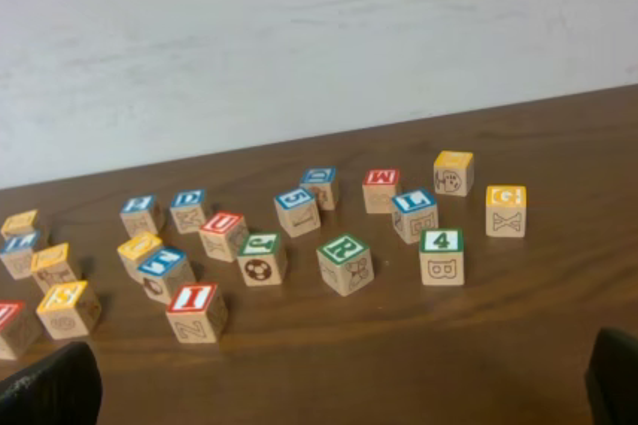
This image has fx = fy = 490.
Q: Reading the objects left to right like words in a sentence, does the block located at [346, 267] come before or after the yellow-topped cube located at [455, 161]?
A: before
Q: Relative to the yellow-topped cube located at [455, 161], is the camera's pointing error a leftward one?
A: yes
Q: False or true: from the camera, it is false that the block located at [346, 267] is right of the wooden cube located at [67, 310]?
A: false
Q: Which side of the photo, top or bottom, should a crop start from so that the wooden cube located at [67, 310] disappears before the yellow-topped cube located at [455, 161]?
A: bottom
